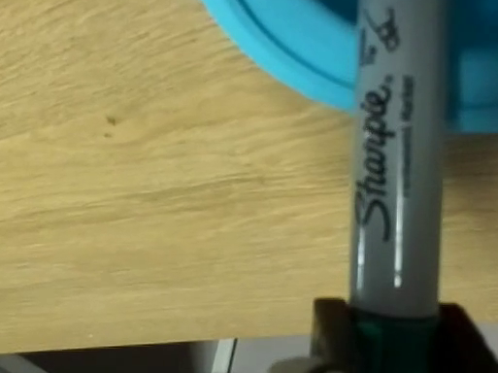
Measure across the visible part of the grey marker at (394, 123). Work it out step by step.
Actual size ≈ 1.8 cm
Opposite edges: (357, 122), (444, 125)
Size in the image = √((444 - 357)² + (125 - 122)²) = 87 px
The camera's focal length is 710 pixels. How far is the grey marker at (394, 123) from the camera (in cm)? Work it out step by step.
Depth = focal length · actual size / size in the image = 710 · 1.8 / 87 = 14.7 cm
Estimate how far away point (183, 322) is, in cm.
44.1
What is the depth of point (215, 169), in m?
0.31
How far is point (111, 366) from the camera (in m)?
0.78
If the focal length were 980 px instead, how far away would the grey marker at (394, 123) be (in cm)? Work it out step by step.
Depth = focal length · actual size / size in the image = 980 · 1.8 / 87 = 20.3 cm
